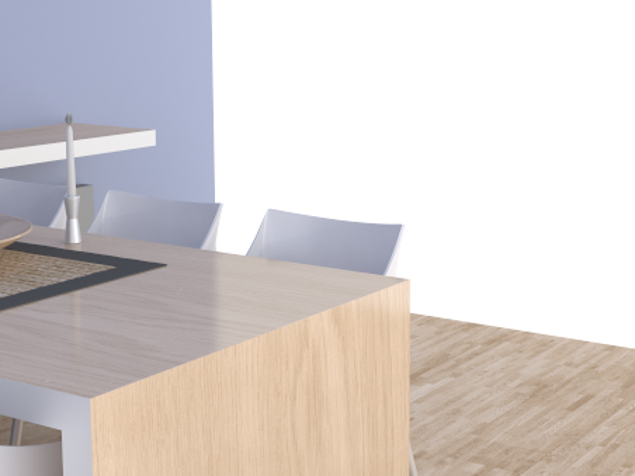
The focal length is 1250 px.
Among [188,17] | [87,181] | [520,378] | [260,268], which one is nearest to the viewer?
[260,268]

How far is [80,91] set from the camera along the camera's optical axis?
5.17 meters

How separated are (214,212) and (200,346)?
3.88 feet

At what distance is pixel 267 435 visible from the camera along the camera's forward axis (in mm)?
2507

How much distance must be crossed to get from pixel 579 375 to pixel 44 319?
8.01ft

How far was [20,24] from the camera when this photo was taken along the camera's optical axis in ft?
16.0

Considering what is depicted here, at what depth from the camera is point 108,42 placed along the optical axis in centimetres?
526

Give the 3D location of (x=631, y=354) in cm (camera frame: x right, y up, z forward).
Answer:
(120, -45, 473)

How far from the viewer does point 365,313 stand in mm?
2755

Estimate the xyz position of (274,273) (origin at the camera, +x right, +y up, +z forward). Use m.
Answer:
(-0.10, -0.08, 2.98)

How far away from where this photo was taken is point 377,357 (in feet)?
9.23

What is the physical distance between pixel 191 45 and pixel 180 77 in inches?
6.4

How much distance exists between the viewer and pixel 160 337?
2.45 m

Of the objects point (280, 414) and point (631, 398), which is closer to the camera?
point (280, 414)

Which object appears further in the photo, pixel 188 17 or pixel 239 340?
pixel 188 17

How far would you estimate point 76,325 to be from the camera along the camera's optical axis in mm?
2548

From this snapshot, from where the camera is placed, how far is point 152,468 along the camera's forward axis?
2.24m

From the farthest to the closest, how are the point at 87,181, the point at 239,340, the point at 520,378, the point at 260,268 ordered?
the point at 87,181 → the point at 520,378 → the point at 260,268 → the point at 239,340

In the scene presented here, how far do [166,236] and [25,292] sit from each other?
0.92 m

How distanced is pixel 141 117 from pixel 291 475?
10.3ft

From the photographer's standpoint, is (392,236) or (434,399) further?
(434,399)

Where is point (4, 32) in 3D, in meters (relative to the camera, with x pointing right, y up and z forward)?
(-1.19, 0.78, 4.83)

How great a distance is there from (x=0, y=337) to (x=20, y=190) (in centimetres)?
165
